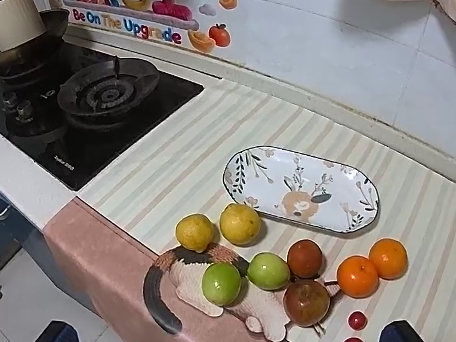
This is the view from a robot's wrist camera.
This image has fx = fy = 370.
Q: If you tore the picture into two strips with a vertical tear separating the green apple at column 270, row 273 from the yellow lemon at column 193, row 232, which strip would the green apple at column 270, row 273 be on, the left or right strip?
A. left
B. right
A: B. right
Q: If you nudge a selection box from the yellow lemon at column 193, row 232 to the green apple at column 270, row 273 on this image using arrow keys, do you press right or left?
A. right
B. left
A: A. right
